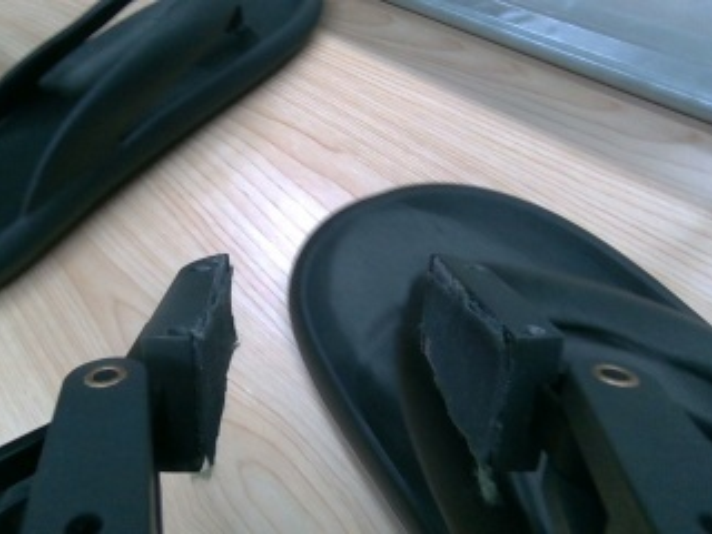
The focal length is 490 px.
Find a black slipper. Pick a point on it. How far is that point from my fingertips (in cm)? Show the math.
Where the fingertips would meet: pixel (328, 294), depth ≈ 11.2 cm
Black slipper: pixel (105, 94), depth ≈ 22.4 cm
Forward = object depth - fingertip depth = 22.4 - 11.2 = 11.2 cm
Right of the fingertips ≈ -9.5 cm
Down from the fingertips ≈ -8.7 cm
Distance = √(forward² + right² + down²) = √(11.2² + (-9.5)² + (-8.7)²) = 17.1 cm
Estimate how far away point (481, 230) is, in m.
0.179
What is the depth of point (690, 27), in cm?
22.7
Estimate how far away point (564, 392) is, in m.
0.068
